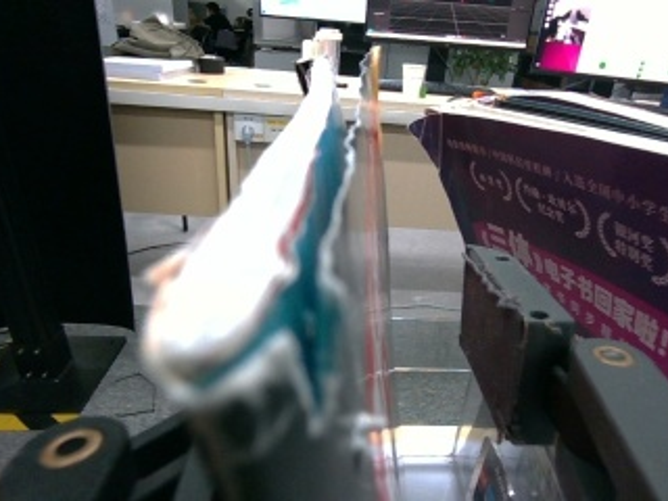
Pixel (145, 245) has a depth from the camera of 202.5 centimeters.
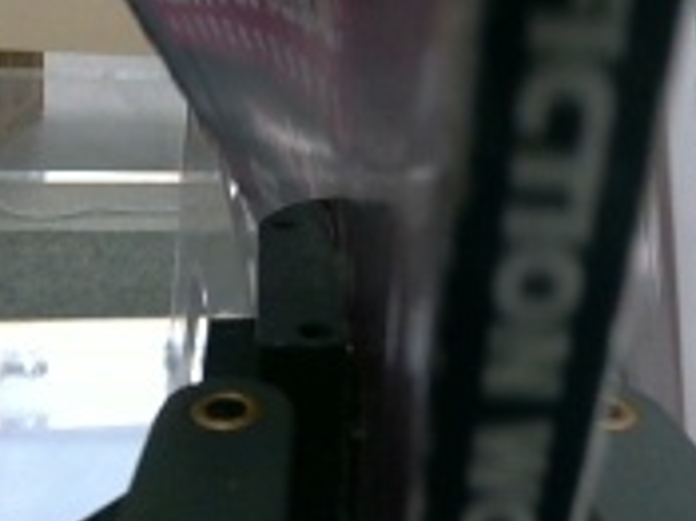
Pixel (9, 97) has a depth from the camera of 28.3 centimeters.
